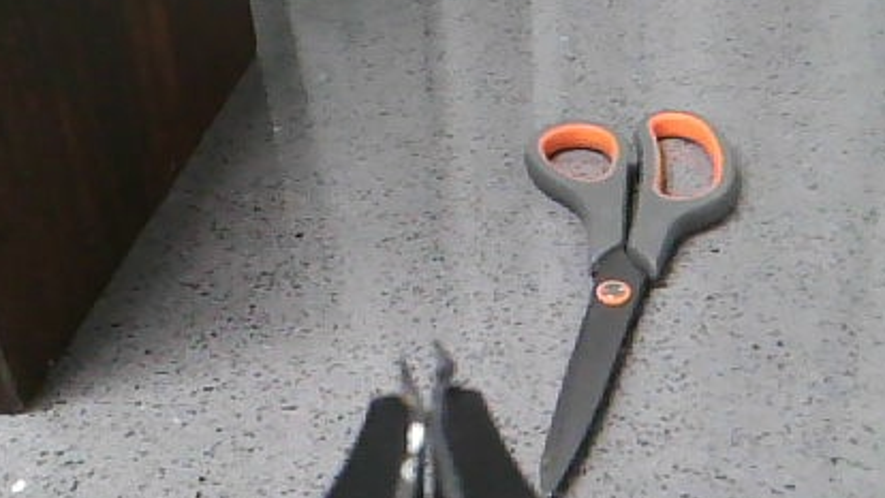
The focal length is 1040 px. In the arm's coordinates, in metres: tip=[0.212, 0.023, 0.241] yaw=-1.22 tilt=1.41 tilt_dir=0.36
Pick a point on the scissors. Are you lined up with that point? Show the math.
Scissors: pixel (635, 221)
Spot straight below the gripper: below the image
Offset right in the image ~ 0.066 m
Offset up in the image ~ 0.219 m
Image right, in the arm's axes = (cos(yaw), sin(yaw)) = (cos(-1.22), sin(-1.22)) = (0.344, -0.939)
Image up, in the arm's axes = (-sin(yaw), cos(yaw)) = (0.939, 0.344)
Move = offset right * image right + offset up * image up = 0.066 * (0.344, -0.939) + 0.219 * (0.939, 0.344) = (0.228, 0.013) m
Goal = tip + move = (0.212, 0.023) + (0.228, 0.013) = (0.440, 0.036) m
Distance to move = sqrt(0.228**2 + 0.013**2) = 0.228 m
Lined up (within 0.02 m)? 0.228 >= 0.02, so no
